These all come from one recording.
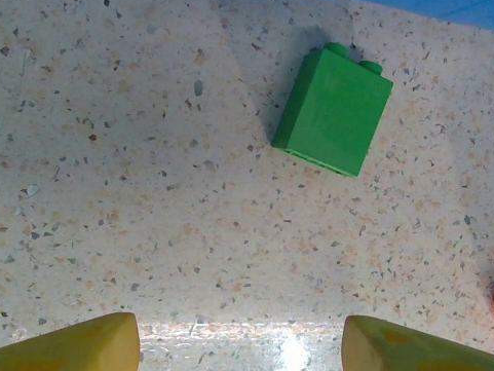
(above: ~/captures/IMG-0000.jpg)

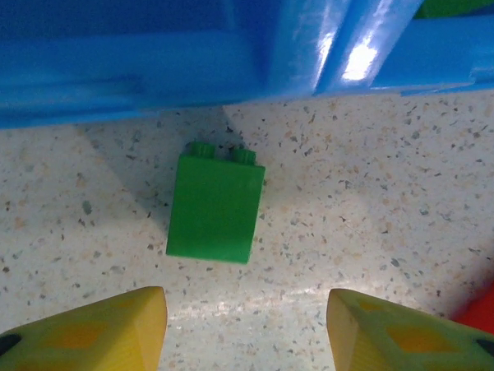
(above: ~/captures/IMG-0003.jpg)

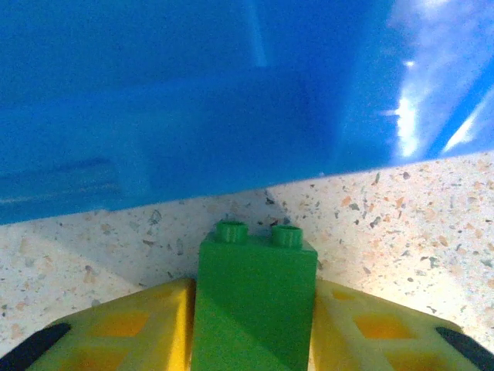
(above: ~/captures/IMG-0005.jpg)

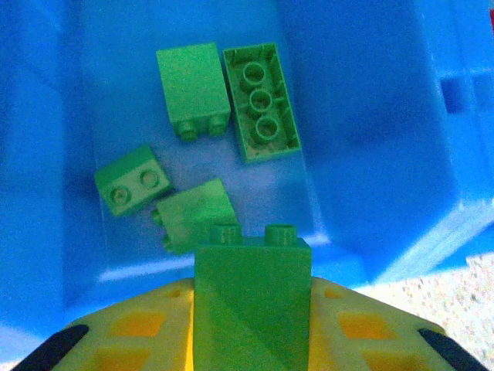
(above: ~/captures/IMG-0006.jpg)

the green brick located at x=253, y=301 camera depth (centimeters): 8
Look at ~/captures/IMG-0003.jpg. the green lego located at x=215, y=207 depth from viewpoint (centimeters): 12
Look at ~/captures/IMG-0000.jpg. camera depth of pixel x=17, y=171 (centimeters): 13
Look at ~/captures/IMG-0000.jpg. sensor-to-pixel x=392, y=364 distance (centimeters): 7
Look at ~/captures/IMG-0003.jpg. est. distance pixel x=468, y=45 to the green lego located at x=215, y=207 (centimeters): 9
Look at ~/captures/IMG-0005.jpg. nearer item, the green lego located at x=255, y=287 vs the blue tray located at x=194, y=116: blue tray
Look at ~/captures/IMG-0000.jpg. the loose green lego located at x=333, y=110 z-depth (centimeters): 14
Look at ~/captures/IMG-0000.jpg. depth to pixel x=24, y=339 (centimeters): 14
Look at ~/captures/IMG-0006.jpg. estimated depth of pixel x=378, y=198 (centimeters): 12
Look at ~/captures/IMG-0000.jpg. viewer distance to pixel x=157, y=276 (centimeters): 15
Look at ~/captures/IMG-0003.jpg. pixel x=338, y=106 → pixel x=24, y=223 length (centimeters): 13
